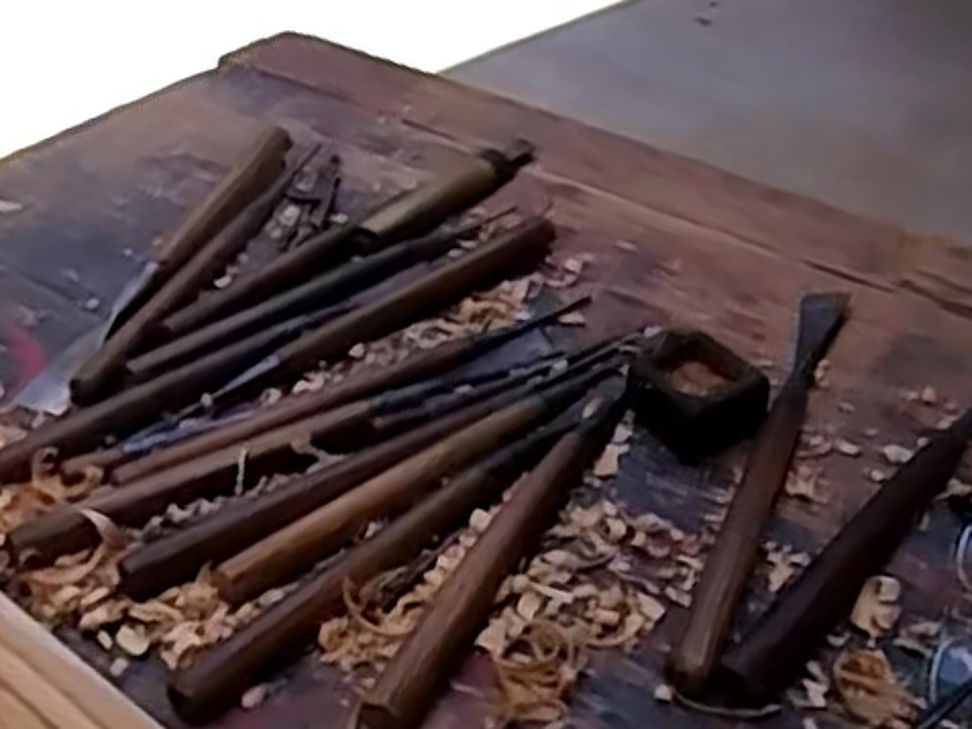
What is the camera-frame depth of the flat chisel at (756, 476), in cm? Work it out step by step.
Edge pixels: (830, 292), (682, 693)
Real size parallel to the image plane: about 18.4 cm
Size in the image = sqrt((830 - 682)^2 + (693 - 292)^2) = 427 px
Focal length: about 1250 px
Distance = focal length * real size / size in the image = 1250 * 18.4 / 427 = 53.9 cm
